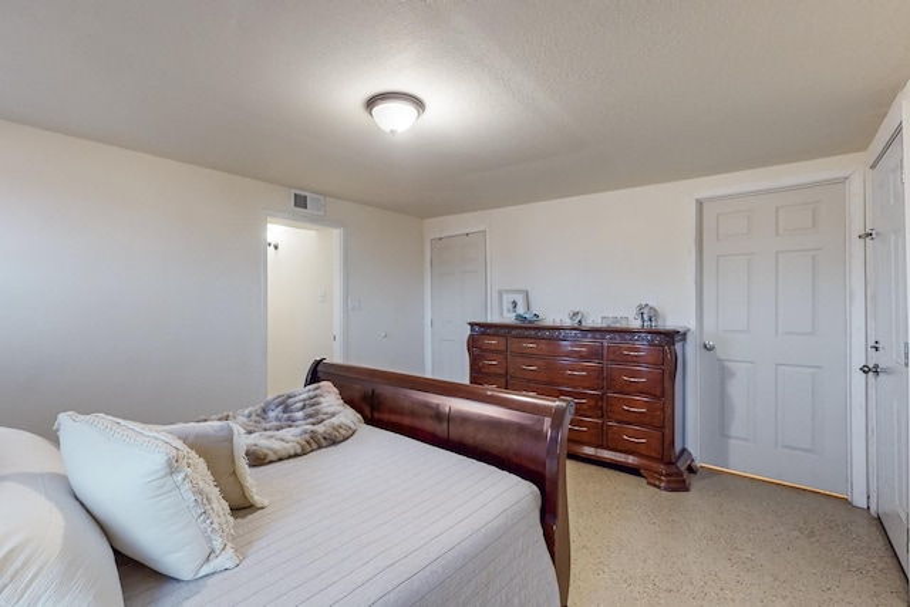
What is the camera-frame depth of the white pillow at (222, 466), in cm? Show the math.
Opposite edges: (185, 422), (264, 508)
True span across the view ≈ 36.1 cm
Span in pixels = sqrt((264 - 185)^2 + (508 - 422)^2) = 117 px
Focal length ≈ 420 px
Distance from the camera = focal length * true span / span in pixels = 420 * 36.1 / 117 = 129.6 cm
